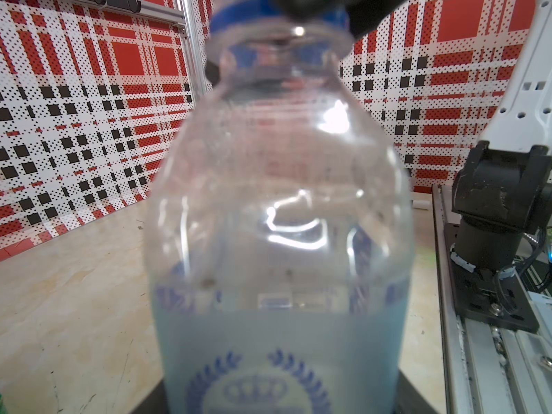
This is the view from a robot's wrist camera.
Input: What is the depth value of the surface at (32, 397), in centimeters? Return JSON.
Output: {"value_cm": 23.0}
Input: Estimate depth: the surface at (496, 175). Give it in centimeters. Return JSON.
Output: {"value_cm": 23.2}
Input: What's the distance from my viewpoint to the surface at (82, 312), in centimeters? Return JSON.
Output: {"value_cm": 31.9}
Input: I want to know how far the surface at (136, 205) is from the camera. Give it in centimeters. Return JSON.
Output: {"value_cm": 64.1}
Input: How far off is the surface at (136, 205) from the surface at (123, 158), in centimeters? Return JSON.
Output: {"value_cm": 13.4}
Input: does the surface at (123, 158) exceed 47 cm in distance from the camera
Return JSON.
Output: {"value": true}
